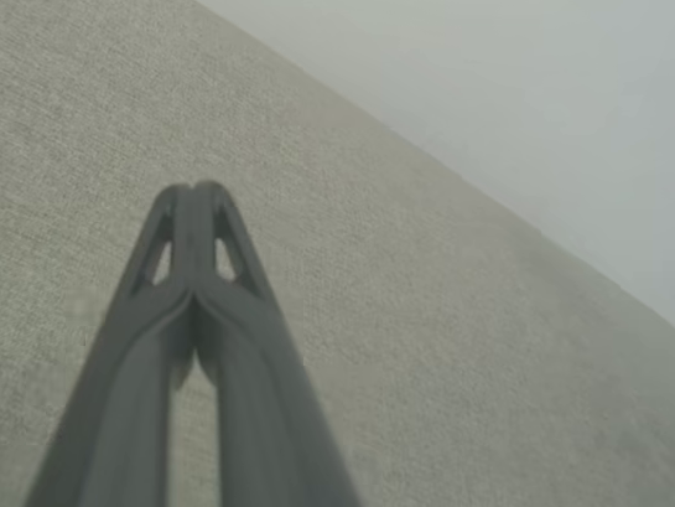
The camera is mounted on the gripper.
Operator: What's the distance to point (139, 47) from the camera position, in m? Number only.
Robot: 0.312
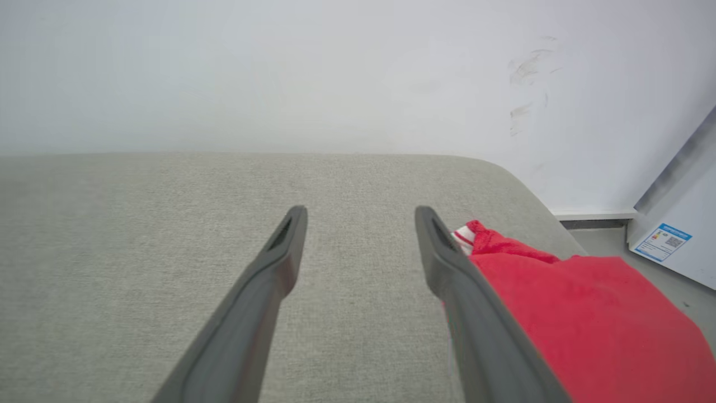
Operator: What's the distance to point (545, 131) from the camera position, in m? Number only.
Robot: 0.620
